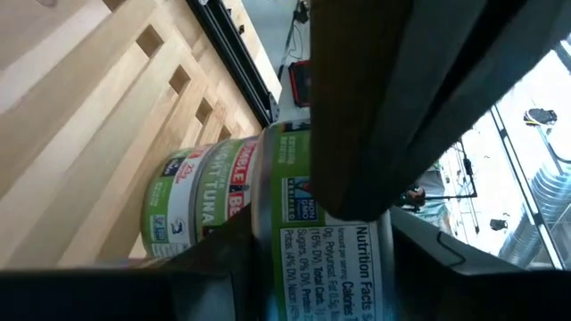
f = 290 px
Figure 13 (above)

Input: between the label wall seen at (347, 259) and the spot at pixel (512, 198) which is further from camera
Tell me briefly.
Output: The spot at pixel (512, 198) is further.
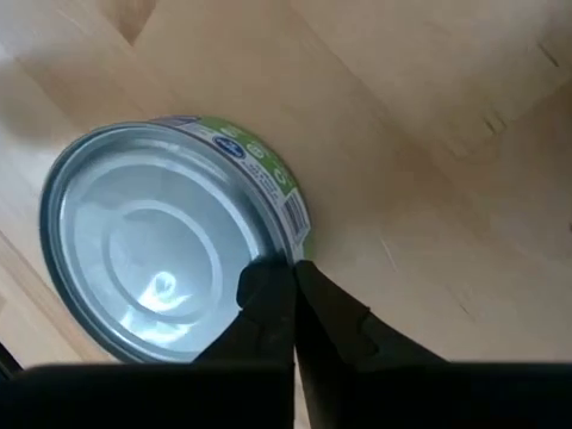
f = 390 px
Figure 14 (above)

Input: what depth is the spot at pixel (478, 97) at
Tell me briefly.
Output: The depth is 100mm.
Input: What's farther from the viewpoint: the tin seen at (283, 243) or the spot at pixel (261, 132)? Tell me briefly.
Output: The spot at pixel (261, 132) is farther.
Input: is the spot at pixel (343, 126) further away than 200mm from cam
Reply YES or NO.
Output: NO
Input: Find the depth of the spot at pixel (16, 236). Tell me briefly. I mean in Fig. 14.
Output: I'd say 195mm.
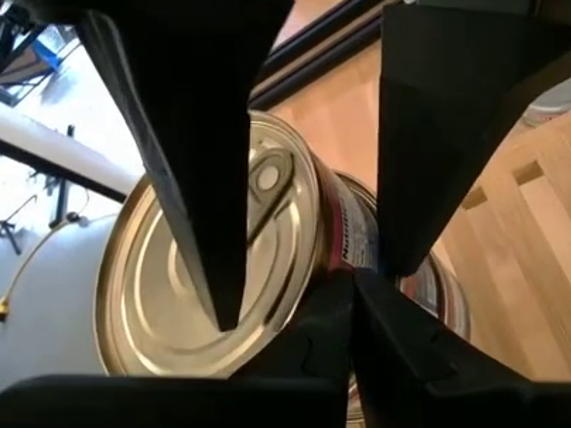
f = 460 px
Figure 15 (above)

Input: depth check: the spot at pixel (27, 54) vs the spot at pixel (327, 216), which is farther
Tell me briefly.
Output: I think the spot at pixel (27, 54).
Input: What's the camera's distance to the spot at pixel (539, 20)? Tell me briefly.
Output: Estimated at 95mm.
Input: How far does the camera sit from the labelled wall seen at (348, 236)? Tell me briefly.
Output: Its depth is about 115mm.
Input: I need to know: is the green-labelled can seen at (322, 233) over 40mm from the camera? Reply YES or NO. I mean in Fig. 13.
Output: YES
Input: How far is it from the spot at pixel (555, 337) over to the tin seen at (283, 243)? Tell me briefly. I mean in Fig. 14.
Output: About 83mm, straight-line.
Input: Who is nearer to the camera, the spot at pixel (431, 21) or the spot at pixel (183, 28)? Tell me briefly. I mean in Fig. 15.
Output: It looks like the spot at pixel (183, 28) is nearer.
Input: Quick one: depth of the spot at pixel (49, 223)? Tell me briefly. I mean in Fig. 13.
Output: Roughly 105mm from the viewpoint.
